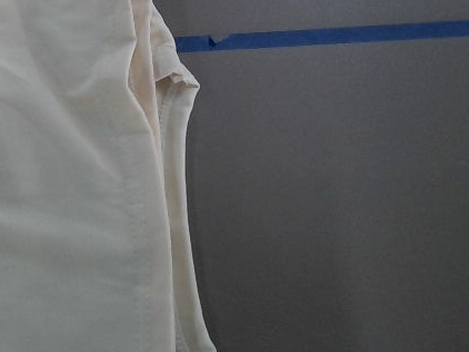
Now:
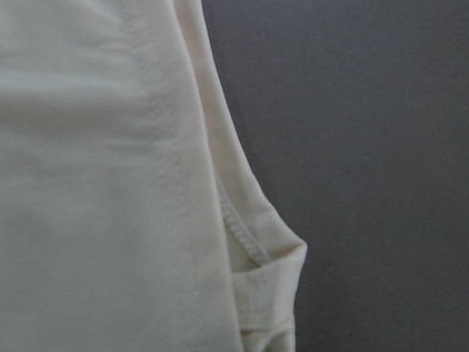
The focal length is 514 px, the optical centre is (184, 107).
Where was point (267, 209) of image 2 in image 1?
[210, 349]
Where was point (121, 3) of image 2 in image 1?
[123, 164]
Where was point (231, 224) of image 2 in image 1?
out of view
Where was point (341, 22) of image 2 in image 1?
[291, 200]
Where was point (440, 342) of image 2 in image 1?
out of view
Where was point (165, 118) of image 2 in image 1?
[144, 268]
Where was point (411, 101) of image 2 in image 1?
[332, 277]
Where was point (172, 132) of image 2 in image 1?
[149, 281]
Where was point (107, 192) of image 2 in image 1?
[95, 321]
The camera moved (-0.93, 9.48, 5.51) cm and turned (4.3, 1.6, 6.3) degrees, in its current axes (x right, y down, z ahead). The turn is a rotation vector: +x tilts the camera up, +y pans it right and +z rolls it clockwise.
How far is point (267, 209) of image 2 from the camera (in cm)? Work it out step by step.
Match in image 1: (210, 349)
Lens distortion: small
With the camera's turn undone = (210, 349) rotated by (-4.3, -1.6, -6.3) degrees = (226, 394)
Disparity in y = 394 - 209 = 185 px
Pixels from centre = 394 - 107 = 287 px
Depth = (focal length * move down - pixels from centre * move ahead) / disparity = (514 * 9.48 - 287 * 5.51) / 185 = (4872.72 - 1581.37) / 185 = 3291.35 / 185 = 17.8 cm
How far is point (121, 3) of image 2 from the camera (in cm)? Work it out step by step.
Match in image 1: (123, 164)
Lens distortion: small
With the camera's turn undone = (123, 164) rotated by (-4.3, -1.6, -6.3) degrees = (116, 211)
Disparity in y = 211 - 3 = 208 px
Pixels from centre = 211 - 107 = 104 px
Depth = (focal length * move down - pixels from centre * move ahead) / disparity = (514 * 9.48 - 104 * 5.51) / 208 = (4872.72 - 573.04) / 208 = 4299.68 / 208 = 20.7 cm
